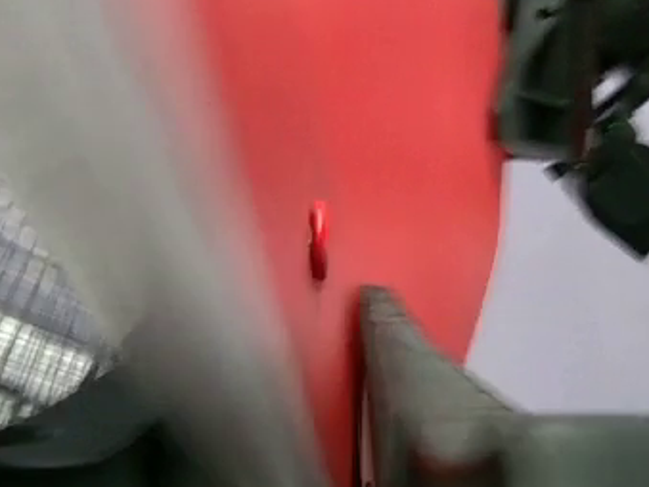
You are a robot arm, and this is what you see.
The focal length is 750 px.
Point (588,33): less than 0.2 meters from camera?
no
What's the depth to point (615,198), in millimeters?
434 millimeters
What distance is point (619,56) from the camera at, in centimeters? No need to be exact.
42 centimeters
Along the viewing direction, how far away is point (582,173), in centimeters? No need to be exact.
43 centimeters
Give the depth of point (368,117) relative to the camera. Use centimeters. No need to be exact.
14 centimeters
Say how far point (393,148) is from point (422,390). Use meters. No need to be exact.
0.08 meters
